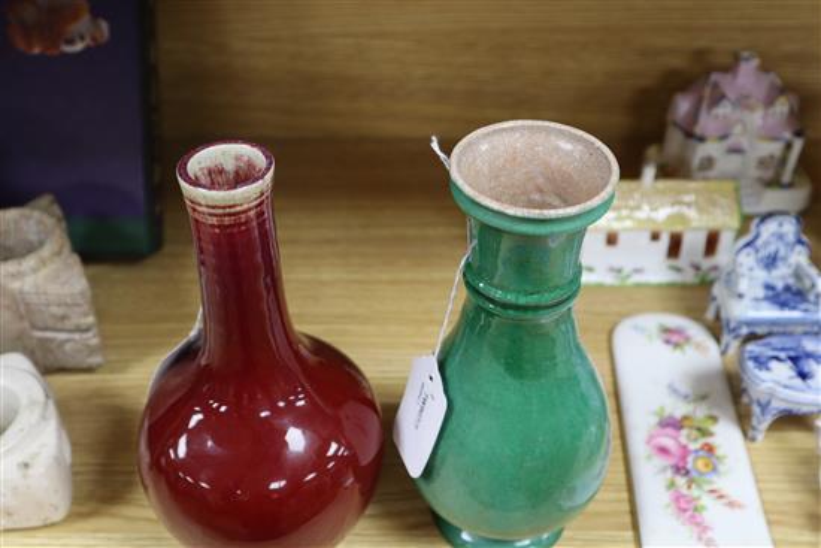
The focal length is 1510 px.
- Guess how far the green vase flared neck at 526,221 is from the lens. Roughly is fine. Use a full sentence.
- Relative to the camera, the green vase flared neck at 526,221 sits at a depth of 51 cm.
- Longest visible extent of the vase mouth opening at 535,169? Roughly is fine. Use a full sentence.
- Physically, the vase mouth opening at 535,169 is about 6 cm in length.
- Quick check: width of the white paper price tag at 420,414? Roughly is fine. Use a full sentence.
- Measured across, the white paper price tag at 420,414 comes to 2 cm.
- Give me the longest visible dimension of the white paper price tag at 420,414. Roughly is fine. Use a full sentence.
- Based on the photo, the length of the white paper price tag at 420,414 is estimated at 5 cm.
- Could you tell me the width of the red vase neck at 238,262? Roughly is fine. Use a full sentence.
- A gripper closing on the red vase neck at 238,262 needs an opening of about 3 cm.
- Teleop here, how wide is the white ceramic cottage at 739,136 so I can set the jaws? Roughly is fine. Use a full sentence.
- The width across the white ceramic cottage at 739,136 works out to 8 cm.
- If you measured straight from the red vase neck at 238,262 to the white paper price tag at 420,414 with a ruler, what would you get? Roughly is fine. Use a full sentence.
- From the red vase neck at 238,262 to the white paper price tag at 420,414 it is 10 cm.
